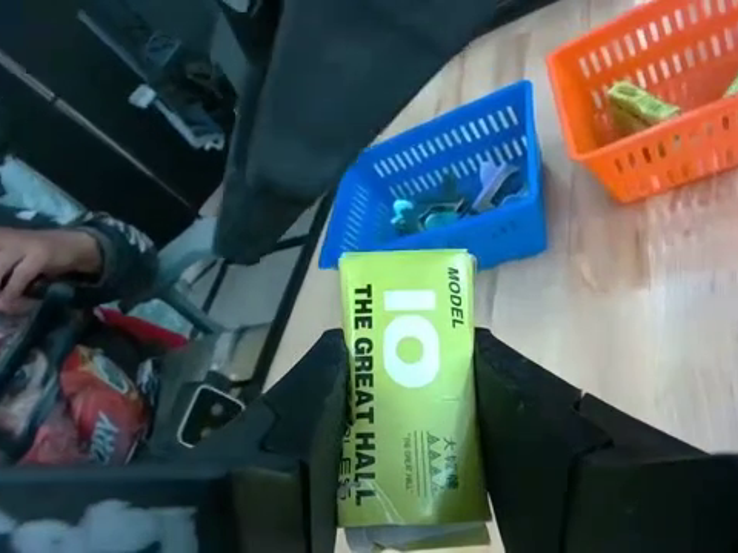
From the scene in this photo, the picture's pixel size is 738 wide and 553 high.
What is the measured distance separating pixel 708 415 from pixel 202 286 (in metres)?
2.202

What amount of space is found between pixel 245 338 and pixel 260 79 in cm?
63.1

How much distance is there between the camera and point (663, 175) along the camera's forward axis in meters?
0.267

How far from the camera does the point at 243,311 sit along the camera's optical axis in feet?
6.234

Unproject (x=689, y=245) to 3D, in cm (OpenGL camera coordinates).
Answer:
(16.5, 1.6, -25.5)

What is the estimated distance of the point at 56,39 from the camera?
1702 millimetres

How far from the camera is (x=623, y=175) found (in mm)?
267

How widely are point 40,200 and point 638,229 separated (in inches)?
73.74

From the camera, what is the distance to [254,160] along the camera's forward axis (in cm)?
8.3

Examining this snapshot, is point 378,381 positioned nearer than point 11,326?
Yes

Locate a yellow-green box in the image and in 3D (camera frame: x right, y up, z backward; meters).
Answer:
(402, 377), at (0.006, -0.019, -0.094)

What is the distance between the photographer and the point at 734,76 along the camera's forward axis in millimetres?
296

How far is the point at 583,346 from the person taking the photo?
10.22 inches

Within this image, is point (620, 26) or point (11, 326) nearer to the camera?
point (620, 26)

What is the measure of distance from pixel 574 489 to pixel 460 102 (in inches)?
17.53

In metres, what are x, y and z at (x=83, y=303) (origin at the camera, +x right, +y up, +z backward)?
(-0.446, -0.042, -0.777)

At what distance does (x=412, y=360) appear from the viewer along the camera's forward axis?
0.314ft

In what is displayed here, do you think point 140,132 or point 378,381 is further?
point 140,132
